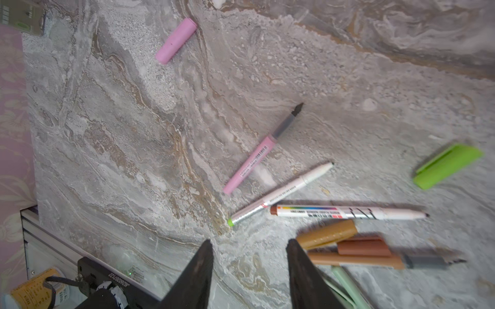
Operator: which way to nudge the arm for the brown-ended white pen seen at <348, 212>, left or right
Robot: I'm going with right.
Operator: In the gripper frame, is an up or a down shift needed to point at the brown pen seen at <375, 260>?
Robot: To aim directly at the brown pen seen at <375, 260>, the end effector must shift, in its own frame, down.
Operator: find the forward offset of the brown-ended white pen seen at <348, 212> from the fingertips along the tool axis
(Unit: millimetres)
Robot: 55 mm or so.
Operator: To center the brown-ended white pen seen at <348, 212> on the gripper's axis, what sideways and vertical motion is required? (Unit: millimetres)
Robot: Move 92 mm to the right and 31 mm down.
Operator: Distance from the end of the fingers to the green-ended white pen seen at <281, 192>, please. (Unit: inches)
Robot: roughly 4 in
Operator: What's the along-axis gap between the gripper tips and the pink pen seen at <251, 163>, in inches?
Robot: Something like 4 in.
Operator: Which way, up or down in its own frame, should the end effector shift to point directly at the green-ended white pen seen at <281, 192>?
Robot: In the gripper frame, pointing straight at the green-ended white pen seen at <281, 192> requires the gripper to move down.
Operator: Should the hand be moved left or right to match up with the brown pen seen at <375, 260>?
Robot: Hmm, right.
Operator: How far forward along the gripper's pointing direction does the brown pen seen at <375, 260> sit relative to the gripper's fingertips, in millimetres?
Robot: The brown pen seen at <375, 260>: 34 mm.
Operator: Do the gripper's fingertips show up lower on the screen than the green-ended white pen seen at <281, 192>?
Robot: Yes.
